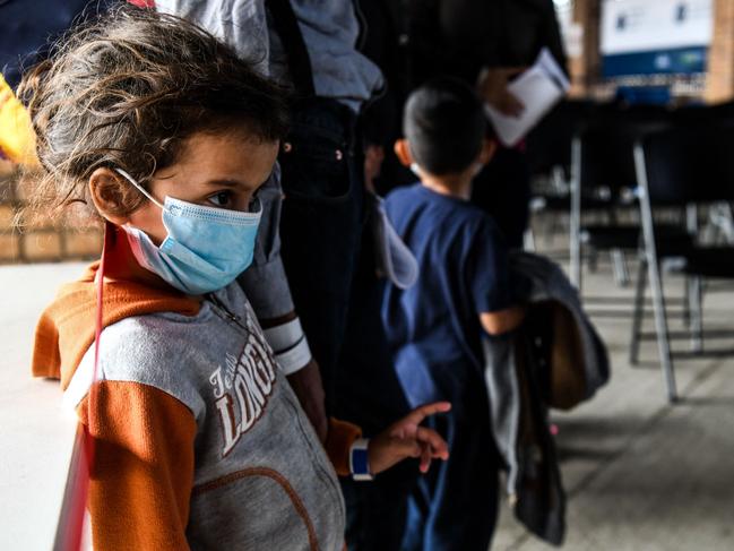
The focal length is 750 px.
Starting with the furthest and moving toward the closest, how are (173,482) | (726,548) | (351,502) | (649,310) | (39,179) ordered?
(649,310), (726,548), (351,502), (39,179), (173,482)

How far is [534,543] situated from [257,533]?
4.47 feet

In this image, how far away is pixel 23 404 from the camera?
27.6 inches

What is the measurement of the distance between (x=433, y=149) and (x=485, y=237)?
226 millimetres

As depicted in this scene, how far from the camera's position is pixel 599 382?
1.71 m

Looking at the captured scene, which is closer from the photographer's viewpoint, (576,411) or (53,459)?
(53,459)

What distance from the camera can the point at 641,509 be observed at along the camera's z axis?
2051mm

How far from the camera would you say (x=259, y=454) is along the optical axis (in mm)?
727

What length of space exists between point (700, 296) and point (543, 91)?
1622 mm

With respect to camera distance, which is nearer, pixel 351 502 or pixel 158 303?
pixel 158 303

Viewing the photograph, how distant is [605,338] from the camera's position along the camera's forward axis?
354 cm

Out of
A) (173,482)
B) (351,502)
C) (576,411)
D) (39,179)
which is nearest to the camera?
(173,482)

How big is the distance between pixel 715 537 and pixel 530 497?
0.62 metres

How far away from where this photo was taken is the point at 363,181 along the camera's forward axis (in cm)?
117

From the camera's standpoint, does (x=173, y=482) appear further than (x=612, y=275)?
No

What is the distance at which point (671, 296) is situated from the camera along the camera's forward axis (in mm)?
4211

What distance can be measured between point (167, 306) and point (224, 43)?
1.03 feet

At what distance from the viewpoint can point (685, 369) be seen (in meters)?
3.12

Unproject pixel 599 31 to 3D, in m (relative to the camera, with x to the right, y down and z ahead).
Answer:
(3.29, -3.45, 10.64)

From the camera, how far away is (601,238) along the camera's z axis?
3557 millimetres

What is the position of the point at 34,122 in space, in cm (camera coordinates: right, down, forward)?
(-33, -15, 74)

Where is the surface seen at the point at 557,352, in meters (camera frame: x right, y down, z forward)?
(0.42, 0.17, 1.65)

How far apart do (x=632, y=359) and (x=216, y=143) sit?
2826 millimetres
